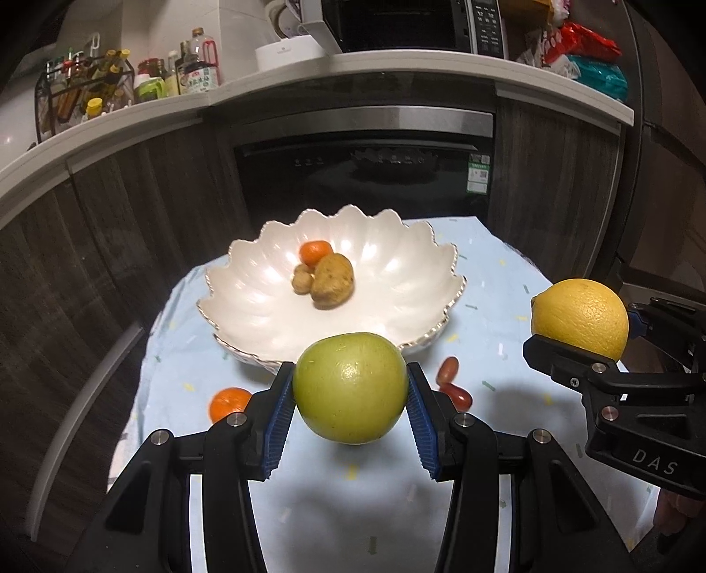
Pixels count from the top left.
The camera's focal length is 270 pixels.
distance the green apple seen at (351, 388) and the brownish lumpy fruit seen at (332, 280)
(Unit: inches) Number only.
8.9
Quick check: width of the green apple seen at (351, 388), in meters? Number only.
0.044
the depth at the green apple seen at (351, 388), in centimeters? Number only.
8.8
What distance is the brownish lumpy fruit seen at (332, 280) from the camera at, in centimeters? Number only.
30.7
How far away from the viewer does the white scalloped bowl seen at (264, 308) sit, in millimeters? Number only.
321
